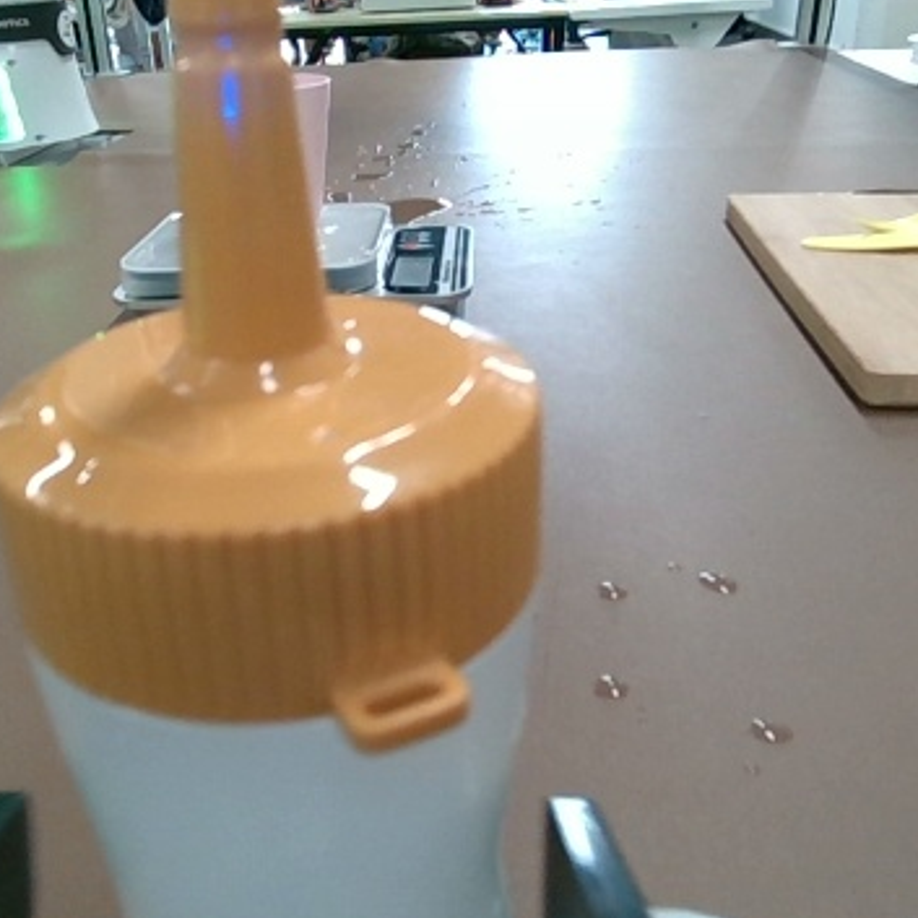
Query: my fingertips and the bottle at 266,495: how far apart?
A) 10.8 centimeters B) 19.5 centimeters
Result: A
